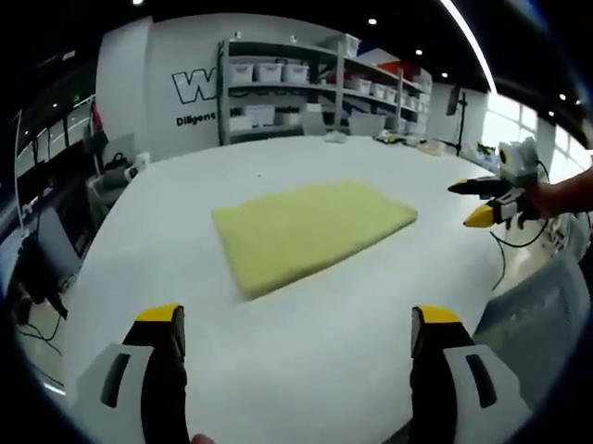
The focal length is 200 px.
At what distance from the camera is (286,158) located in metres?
0.71

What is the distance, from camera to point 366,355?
151 mm

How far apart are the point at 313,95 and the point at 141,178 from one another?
293.0 cm

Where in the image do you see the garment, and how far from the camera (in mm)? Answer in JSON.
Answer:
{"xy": [310, 233], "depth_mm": 312}

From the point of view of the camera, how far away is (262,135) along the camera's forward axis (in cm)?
252.8

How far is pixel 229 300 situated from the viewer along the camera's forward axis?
205 millimetres

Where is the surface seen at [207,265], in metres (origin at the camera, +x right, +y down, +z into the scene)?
(-0.130, 0.062, 0.248)

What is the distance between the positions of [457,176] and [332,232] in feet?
2.80

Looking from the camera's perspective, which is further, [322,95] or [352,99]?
[352,99]

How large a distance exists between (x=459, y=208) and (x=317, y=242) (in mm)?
449

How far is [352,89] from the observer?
2.53 metres

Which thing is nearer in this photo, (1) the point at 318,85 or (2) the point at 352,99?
(1) the point at 318,85

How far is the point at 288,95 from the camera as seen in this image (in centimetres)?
251.1

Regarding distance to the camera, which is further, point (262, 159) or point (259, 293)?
point (262, 159)

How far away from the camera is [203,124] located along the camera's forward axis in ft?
6.94

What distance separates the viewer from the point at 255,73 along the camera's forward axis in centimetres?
175.5

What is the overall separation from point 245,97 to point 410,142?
7.068 feet

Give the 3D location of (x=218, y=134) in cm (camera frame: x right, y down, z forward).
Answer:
(-110.1, -116.9, 229.2)
